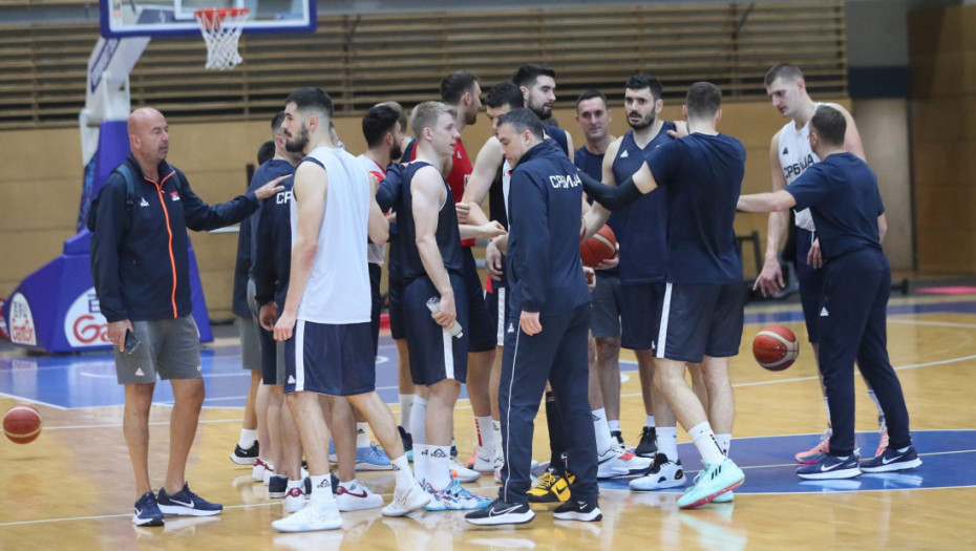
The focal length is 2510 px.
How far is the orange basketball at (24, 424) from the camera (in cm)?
1566.4
